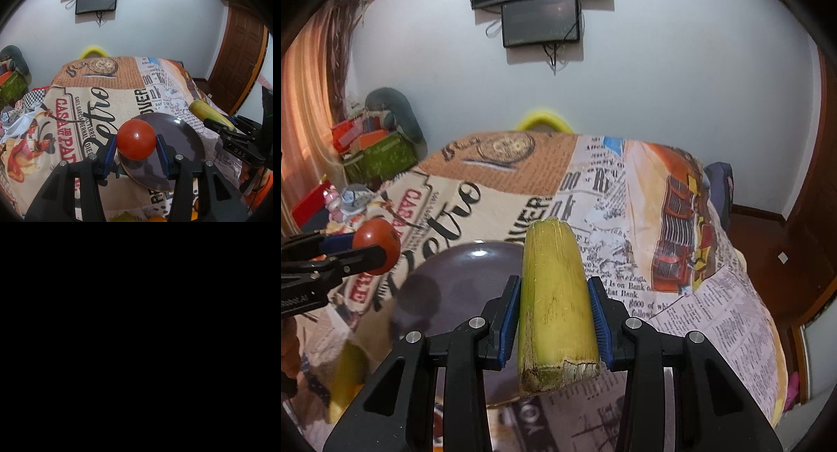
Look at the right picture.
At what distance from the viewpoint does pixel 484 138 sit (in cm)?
47.8

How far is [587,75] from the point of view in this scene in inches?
35.72

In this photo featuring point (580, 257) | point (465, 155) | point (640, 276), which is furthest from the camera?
point (465, 155)

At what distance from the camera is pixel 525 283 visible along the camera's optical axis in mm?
108

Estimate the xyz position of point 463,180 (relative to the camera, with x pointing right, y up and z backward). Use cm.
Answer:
(-17.5, 9.9, -38.9)

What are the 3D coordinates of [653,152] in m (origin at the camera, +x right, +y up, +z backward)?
(0.211, 0.162, -0.391)

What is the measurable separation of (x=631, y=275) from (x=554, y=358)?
0.590ft

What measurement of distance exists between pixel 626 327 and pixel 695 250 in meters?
0.244

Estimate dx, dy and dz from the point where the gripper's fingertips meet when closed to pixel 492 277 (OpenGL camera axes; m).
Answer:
(-0.070, -0.017, -0.106)

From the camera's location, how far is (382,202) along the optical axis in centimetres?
31.2

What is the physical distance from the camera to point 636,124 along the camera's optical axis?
1032 mm

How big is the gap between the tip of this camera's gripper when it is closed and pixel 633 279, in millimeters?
132

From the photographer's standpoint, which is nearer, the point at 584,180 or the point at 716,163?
the point at 584,180

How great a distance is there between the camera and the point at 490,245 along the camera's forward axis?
26.0 cm

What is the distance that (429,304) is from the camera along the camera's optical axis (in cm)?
19.9

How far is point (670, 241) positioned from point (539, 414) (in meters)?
0.251

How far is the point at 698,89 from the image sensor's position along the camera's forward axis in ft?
2.589

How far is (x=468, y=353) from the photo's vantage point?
0.060 meters

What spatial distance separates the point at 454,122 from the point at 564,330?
4.862 ft

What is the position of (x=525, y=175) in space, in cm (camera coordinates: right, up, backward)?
(-5.2, 10.7, -40.8)

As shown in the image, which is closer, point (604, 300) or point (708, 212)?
point (604, 300)

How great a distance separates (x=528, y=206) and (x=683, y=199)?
0.265 metres

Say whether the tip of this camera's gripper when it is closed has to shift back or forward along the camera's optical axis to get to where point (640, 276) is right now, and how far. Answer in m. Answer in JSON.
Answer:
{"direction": "forward", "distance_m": 0.096}

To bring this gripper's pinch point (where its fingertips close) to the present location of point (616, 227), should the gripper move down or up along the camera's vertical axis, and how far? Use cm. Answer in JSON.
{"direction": "up", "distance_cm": 4.1}

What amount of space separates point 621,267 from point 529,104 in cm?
114.0

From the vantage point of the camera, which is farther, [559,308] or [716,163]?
[716,163]

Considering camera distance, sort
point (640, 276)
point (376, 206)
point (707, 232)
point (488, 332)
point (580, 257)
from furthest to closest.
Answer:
point (376, 206)
point (707, 232)
point (640, 276)
point (580, 257)
point (488, 332)
